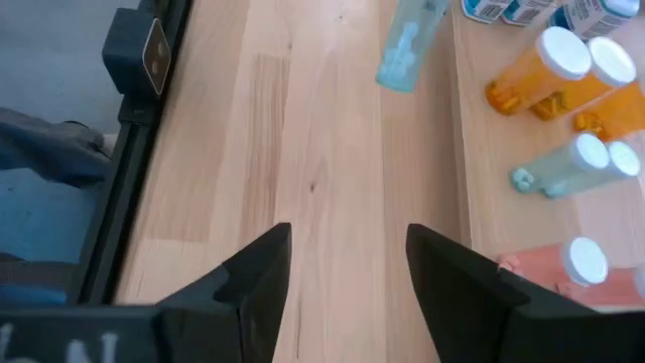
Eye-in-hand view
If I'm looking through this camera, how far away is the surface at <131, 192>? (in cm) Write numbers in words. Twenty-four centimetres.
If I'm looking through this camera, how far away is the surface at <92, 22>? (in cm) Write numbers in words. One hundred twenty-one centimetres.
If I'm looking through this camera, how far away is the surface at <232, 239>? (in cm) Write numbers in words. Twenty-five centimetres.
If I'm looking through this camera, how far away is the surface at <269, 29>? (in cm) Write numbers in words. Thirty-two centimetres.
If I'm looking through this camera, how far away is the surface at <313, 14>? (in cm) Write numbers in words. Thirty-four centimetres.
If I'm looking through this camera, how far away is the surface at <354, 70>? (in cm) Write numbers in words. Thirty-three centimetres.
